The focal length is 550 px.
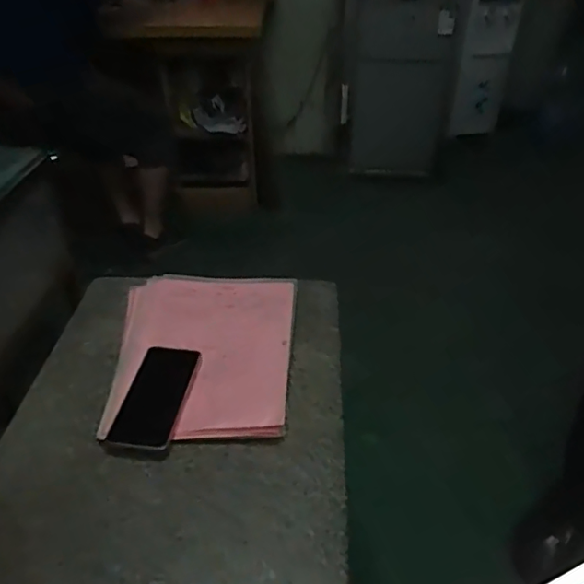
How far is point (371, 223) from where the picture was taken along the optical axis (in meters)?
2.261

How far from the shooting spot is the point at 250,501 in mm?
610

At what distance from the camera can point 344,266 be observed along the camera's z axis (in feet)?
7.581

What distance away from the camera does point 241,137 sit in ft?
7.456

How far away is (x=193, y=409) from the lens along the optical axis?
0.707m

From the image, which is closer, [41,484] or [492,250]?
[41,484]

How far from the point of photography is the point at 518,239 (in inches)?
88.89

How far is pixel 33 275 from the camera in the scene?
0.703 meters

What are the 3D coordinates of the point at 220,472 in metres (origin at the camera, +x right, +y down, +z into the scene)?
(-0.083, 0.209, 0.641)

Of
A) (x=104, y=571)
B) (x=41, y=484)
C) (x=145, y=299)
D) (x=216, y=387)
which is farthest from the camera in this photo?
(x=145, y=299)

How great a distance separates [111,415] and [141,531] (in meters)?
0.168

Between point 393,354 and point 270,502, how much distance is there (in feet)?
5.883

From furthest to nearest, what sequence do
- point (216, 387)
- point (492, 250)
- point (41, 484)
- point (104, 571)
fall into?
point (492, 250)
point (216, 387)
point (41, 484)
point (104, 571)

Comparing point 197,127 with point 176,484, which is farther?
point 197,127

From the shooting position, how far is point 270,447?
666mm

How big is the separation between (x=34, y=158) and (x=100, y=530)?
0.505 m

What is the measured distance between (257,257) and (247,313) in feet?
4.664

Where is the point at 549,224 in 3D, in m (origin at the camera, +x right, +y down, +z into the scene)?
(1.034, -0.272, 2.212)

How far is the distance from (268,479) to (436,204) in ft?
5.961

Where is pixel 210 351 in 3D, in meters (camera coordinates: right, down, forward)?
(-0.117, 0.086, 0.794)

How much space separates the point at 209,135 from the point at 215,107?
0.115 m

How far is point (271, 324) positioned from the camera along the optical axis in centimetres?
81.4
